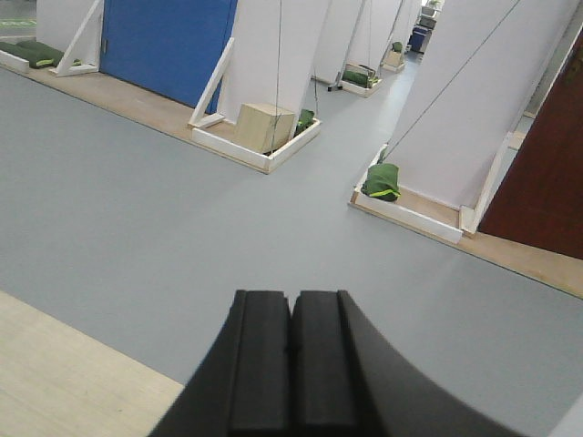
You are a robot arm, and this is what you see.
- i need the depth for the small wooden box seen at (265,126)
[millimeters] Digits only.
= 2607
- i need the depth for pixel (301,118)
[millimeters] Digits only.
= 3226
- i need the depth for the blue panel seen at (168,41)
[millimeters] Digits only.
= 3100
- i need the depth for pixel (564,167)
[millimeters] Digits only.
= 2442
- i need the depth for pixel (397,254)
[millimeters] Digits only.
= 2191
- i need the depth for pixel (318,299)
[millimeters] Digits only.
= 108
